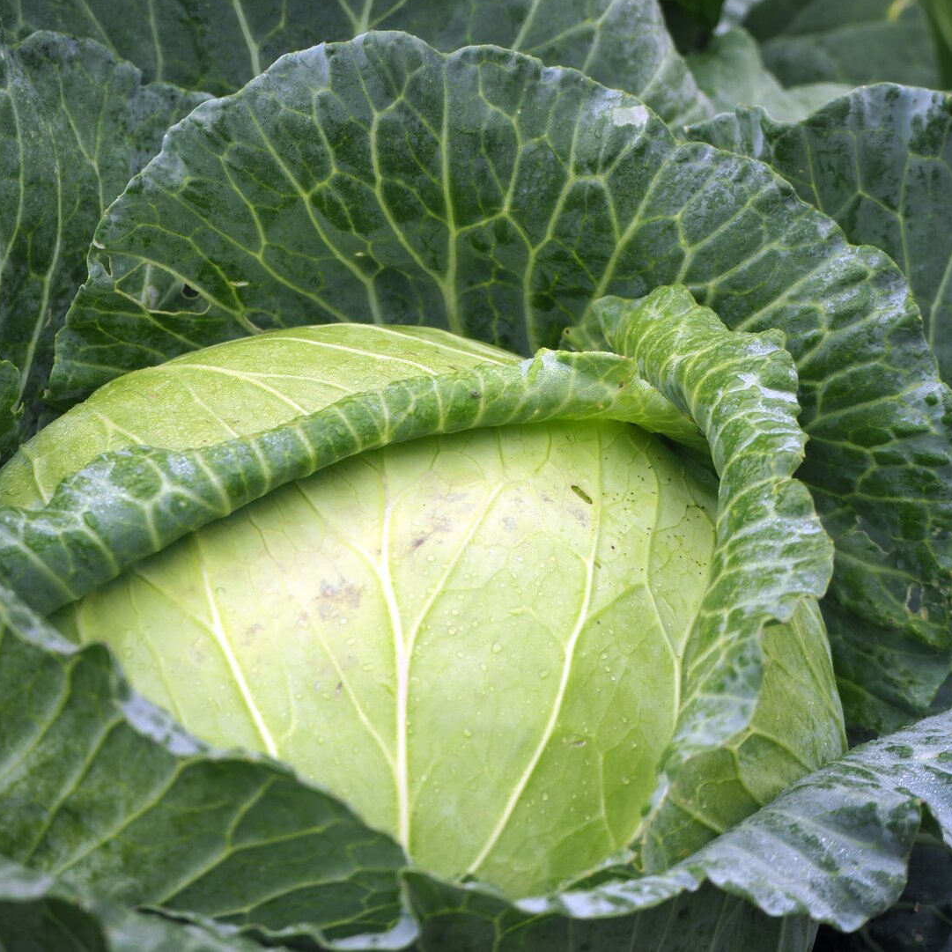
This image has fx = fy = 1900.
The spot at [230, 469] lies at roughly 14.8 in from the camera.
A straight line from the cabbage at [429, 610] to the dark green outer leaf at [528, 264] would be 4.5 in long.
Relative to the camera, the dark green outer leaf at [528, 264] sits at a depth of 18.3 in.
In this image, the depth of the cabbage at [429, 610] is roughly 15.1 in.
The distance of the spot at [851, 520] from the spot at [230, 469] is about 6.4 in.
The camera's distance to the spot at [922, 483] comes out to 17.2 in.
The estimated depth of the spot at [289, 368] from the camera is 16.8 in.
